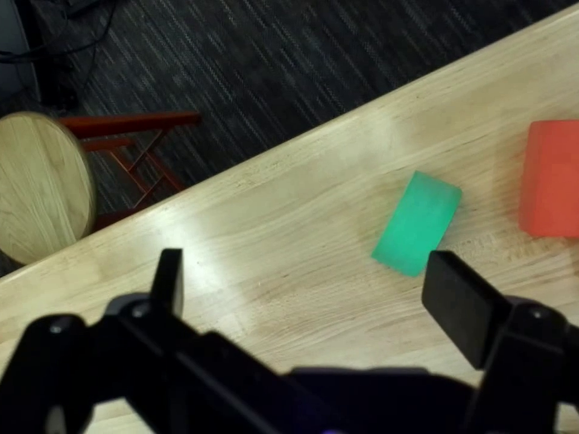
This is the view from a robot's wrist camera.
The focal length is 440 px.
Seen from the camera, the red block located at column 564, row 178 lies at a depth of 11 inches.
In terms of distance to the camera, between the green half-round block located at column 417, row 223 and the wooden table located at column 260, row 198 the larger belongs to the wooden table.
